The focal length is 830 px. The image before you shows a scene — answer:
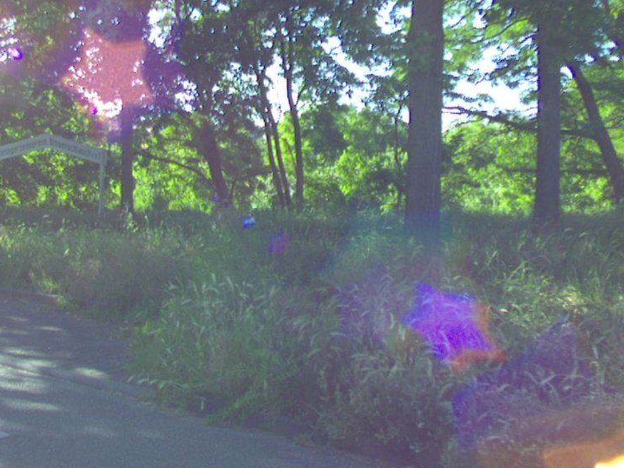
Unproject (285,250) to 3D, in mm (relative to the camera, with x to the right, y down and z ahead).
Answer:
(-283, 147, 8253)

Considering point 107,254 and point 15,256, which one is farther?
point 15,256

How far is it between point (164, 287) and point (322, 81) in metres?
15.3

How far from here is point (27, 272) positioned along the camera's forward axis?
9.97 metres

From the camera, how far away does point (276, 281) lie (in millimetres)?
7037

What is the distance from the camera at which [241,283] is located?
21.0 ft

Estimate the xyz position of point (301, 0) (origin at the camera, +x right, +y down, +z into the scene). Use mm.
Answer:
(-177, -3514, 12825)

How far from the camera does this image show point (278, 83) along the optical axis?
25.0 meters

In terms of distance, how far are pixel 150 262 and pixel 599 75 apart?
20598 millimetres

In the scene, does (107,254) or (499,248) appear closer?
(499,248)

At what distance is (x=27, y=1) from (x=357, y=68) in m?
11.4

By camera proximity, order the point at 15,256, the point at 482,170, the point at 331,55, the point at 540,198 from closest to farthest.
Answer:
the point at 15,256
the point at 540,198
the point at 482,170
the point at 331,55

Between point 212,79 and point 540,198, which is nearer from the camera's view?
point 540,198

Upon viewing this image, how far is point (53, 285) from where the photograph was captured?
9.39 m

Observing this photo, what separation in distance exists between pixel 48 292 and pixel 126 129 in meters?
14.6

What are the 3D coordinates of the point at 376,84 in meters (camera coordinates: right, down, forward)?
(1.66, -3.90, 22.69)

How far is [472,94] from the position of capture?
2759cm

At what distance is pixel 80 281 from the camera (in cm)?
921

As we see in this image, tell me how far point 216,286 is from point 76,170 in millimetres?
22010

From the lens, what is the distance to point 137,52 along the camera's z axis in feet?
52.5

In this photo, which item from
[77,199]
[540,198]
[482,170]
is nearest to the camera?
[540,198]

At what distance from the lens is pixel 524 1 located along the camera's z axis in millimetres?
9736

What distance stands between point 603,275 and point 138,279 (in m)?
4.40
